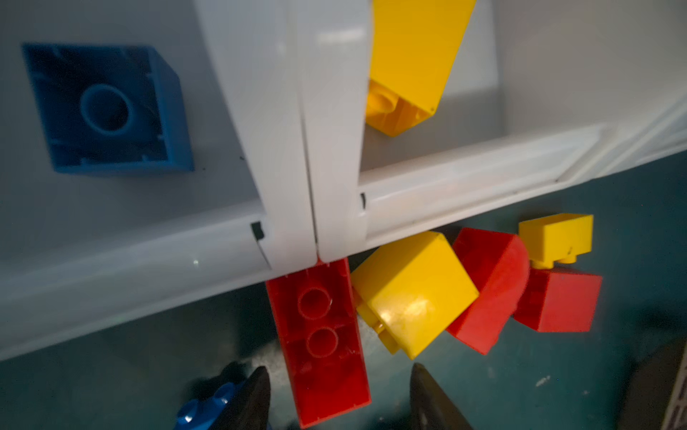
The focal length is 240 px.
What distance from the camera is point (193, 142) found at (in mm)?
95

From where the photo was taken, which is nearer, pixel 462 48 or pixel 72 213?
pixel 72 213

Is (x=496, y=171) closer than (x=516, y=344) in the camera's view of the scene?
Yes

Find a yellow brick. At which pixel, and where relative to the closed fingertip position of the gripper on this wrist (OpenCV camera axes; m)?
(412,290), offset (0.030, -0.029, 0.001)

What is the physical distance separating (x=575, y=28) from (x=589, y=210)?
10.6cm

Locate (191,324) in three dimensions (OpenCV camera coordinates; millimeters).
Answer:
(-67, 39, 108)

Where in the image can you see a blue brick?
(107,108)

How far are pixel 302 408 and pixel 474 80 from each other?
0.162m

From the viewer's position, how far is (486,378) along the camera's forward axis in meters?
0.149

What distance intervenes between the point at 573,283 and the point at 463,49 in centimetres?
12.9

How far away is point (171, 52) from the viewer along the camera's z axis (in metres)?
0.091

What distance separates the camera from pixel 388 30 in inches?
2.91

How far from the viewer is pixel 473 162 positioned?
7.6 cm

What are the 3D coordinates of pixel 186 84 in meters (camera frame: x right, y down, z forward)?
(-0.059, -0.053, 0.093)

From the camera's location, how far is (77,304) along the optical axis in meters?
0.063

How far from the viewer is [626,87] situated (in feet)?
0.263

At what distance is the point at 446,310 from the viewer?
0.325 feet

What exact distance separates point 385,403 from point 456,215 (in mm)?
108

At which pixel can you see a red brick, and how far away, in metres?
(490, 287), 0.103 metres

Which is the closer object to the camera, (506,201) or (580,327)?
(506,201)
